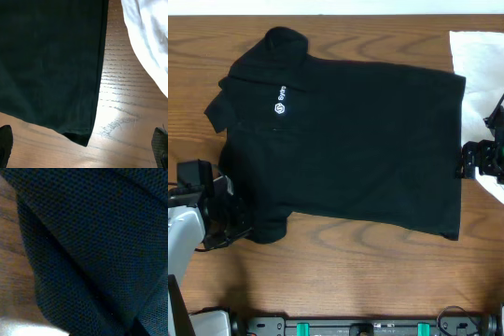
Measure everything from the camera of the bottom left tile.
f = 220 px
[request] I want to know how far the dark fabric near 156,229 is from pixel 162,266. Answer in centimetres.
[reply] 1.8
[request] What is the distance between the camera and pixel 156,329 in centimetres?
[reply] 10.1
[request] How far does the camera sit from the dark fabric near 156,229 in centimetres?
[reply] 7.4
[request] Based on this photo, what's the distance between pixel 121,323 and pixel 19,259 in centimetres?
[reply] 4.3
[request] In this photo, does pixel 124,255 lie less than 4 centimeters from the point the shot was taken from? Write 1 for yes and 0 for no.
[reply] 0
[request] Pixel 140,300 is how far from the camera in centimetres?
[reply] 8.6
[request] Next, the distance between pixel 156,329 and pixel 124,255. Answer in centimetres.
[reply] 4.9
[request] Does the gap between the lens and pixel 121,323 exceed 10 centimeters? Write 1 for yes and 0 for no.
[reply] 0
